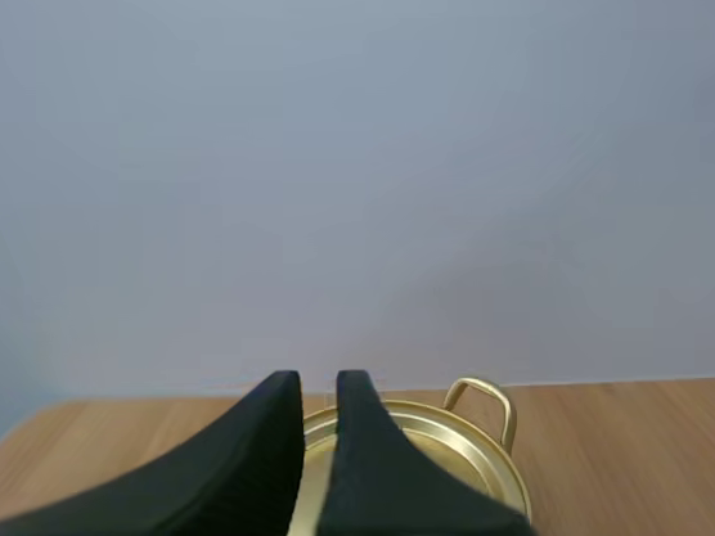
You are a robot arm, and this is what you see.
89 cm — is point (111, 436) closer than that to the camera?
Yes
How much further away from here is point (391, 379) than point (34, 57) in cm?
Approx. 10.5 cm
At what distance from the camera does point (629, 314) appear in cm?
Approx. 43.2 cm
Which is the more faraway one, point (552, 19) or point (89, 248)?
Point (89, 248)
I'd like to know the distance between point (89, 248) and point (34, 57). In cm, please.
Approx. 15.2 cm
Given 20 cm, is point (221, 151) nearer the camera than that?
No
what is distance between point (552, 19) and point (391, 379)
In cm, please.
Approx. 32.5 cm
